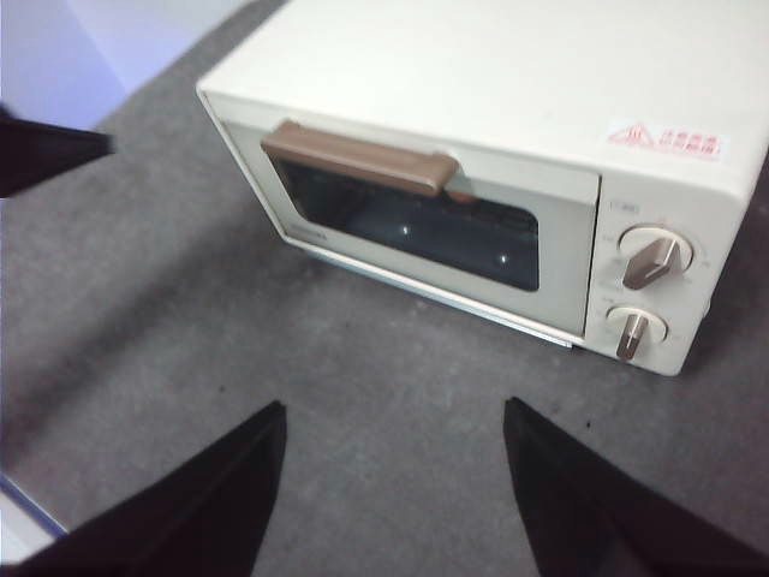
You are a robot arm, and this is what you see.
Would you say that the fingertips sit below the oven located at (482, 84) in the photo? yes
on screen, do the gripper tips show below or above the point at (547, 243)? below
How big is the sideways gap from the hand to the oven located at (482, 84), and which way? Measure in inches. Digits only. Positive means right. 2.1
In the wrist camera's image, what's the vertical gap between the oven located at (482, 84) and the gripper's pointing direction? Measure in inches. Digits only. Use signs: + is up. 2.6
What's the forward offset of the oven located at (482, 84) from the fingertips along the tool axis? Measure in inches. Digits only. 9.5
